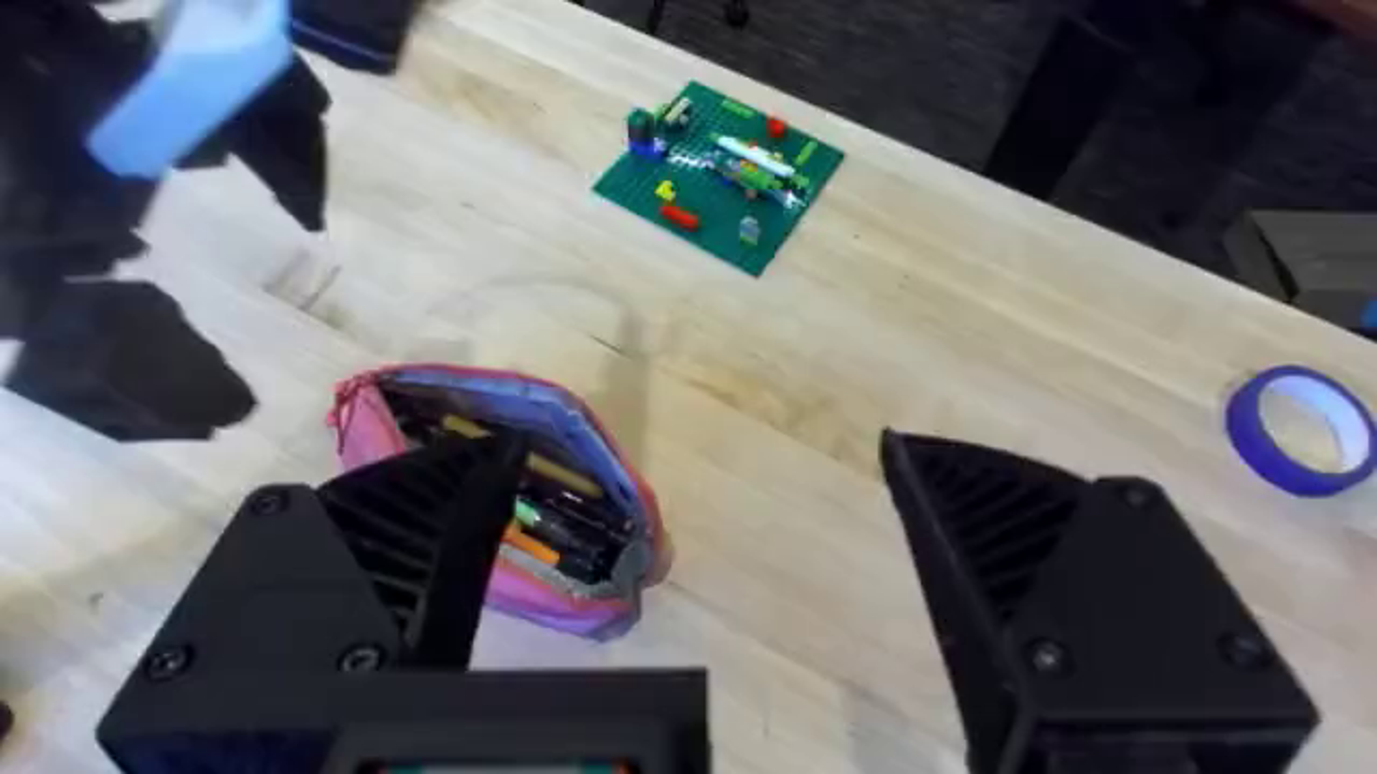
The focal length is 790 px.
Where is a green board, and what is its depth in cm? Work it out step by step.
Pixel: (721, 175)
Opposite edges: (627, 125), (803, 216)
Size in pixels = sqrt((803 - 627)^2 + (216 - 125)^2) = 198 px
True size ≈ 16.6 cm
Distance = focal length * true size / size in pixels = 790 * 16.6 / 198 = 66.2 cm
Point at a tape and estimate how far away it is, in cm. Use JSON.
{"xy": [1298, 426], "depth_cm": 59.1}
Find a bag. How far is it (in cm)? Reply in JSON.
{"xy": [577, 529], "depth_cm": 48.3}
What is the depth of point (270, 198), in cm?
63.6
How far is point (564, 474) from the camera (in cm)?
50.0
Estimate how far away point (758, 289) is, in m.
0.622
